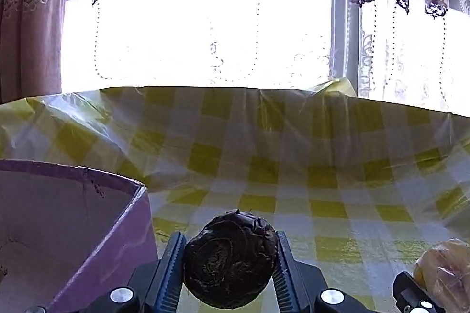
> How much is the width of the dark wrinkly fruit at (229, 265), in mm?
42 millimetres
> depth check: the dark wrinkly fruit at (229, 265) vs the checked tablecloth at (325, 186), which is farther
The checked tablecloth
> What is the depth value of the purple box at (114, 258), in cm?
16.1 centimetres
